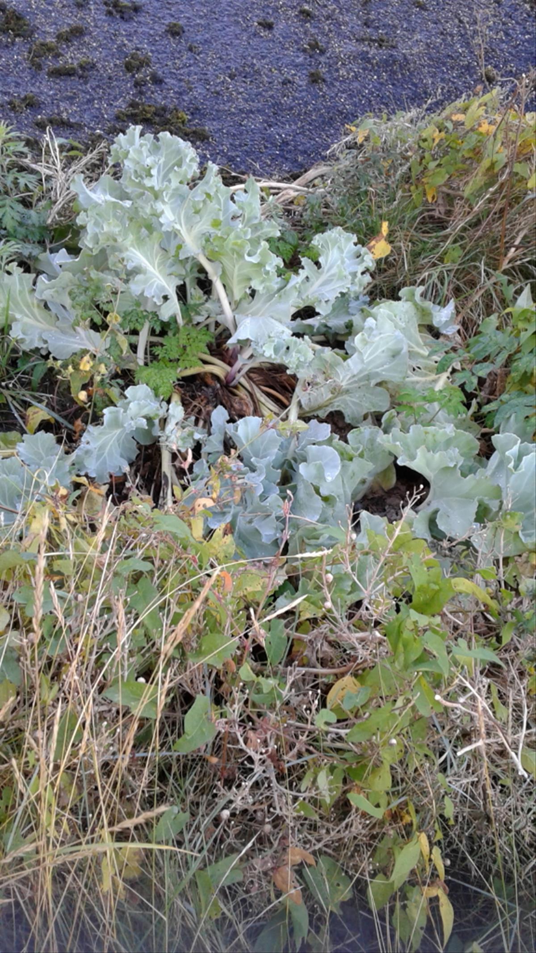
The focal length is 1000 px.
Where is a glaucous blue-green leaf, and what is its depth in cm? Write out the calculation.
Location: (355, 375)
Edge pixels: (303, 410), (406, 342)
Span in the image = √((406 - 303)² + (410 - 342)²) = 123 px
Real span ≈ 23.5 cm
Depth = focal length · real span / span in the image = 1000 · 23.5 / 123 = 191.1 cm
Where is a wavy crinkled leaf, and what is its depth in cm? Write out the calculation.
Location: (245, 247)
Edge pixels: (235, 304), (248, 179)
Span in the image = √((248 - 235)² + (304 - 179)²) = 126 px
Real span ≈ 23.7 cm
Depth = focal length · real span / span in the image = 1000 · 23.7 / 126 = 188.1 cm
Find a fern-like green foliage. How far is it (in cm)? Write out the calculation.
Location: (174, 358)
Edge pixels: (148, 386), (204, 328)
Span in the image = √((204 - 148)² + (386 - 328)²) = 81 px
Real span ≈ 15.0 cm
Depth = focal length · real span / span in the image = 1000 · 15.0 / 81 = 185.2 cm
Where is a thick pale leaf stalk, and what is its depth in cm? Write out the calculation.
Location: (219, 291)
Edge pixels: (201, 252), (234, 331)
Span in the image = √((234 - 201)² + (331 - 252)²) = 86 px
Real span ≈ 16.5 cm
Depth = focal length · real span / span in the image = 1000 · 16.5 / 86 = 191.9 cm
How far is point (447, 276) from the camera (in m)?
2.164
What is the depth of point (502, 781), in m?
1.495
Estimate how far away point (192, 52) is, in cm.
257.0
